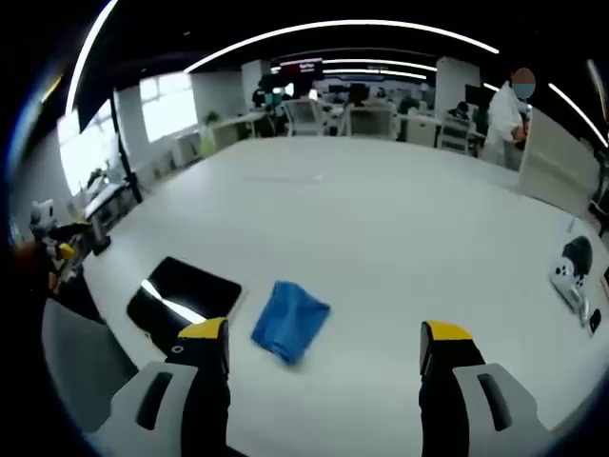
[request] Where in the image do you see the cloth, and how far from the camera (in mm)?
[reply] column 290, row 319, 213 millimetres
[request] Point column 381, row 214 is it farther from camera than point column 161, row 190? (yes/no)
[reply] no
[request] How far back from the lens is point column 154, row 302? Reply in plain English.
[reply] From where the picture was taken, point column 154, row 302 is about 252 millimetres away.
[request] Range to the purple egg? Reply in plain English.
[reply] I'd need a view that shows the purple egg, and this one doesn't.
